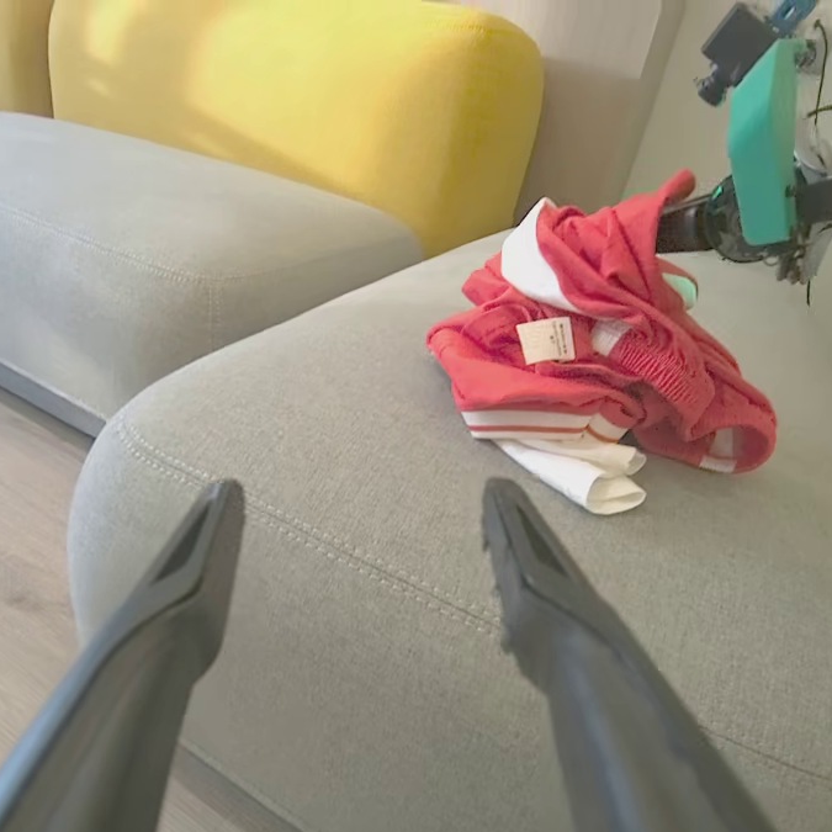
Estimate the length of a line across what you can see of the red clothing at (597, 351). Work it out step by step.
Real size ≈ 14.1 cm
Edges: (455, 401), (692, 319)
Size in the image = √((692 - 455)² + (401 - 319)²) = 251 px
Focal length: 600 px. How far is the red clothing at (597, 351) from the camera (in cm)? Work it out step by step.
Distance from the camera = focal length · real size / size in the image = 600 · 14.1 / 251 = 33.7 cm
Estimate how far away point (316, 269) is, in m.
0.78
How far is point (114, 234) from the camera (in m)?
0.71
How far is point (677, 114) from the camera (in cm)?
124.9
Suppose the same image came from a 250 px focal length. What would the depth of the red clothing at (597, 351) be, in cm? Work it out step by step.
Distance from the camera = focal length · real size / size in the image = 250 · 14.1 / 251 = 14.0 cm
